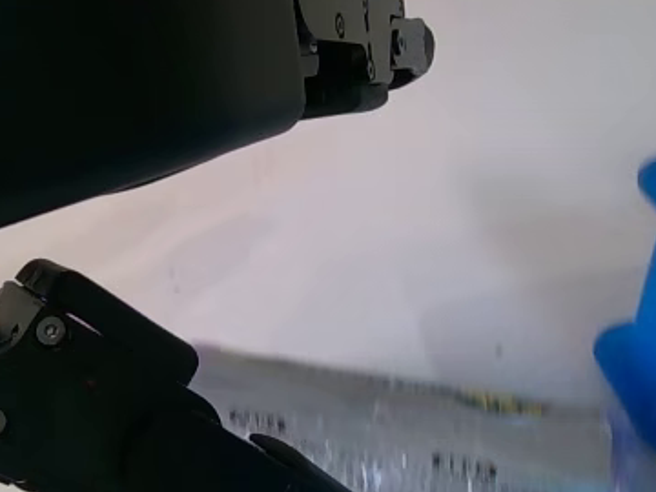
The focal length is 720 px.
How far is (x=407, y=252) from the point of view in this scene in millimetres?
249

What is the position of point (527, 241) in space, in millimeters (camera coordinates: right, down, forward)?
(66, -1, 248)

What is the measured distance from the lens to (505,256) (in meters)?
0.245

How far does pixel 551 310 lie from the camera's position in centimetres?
23.0

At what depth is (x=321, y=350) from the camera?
22.6 centimetres

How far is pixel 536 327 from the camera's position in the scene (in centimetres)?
22.6

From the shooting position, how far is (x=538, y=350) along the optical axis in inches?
8.71

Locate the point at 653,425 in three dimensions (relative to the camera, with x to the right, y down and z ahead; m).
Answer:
(0.086, 0.048, 0.197)

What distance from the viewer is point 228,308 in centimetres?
23.9

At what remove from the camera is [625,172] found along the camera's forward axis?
0.861 feet

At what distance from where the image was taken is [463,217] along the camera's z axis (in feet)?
0.841
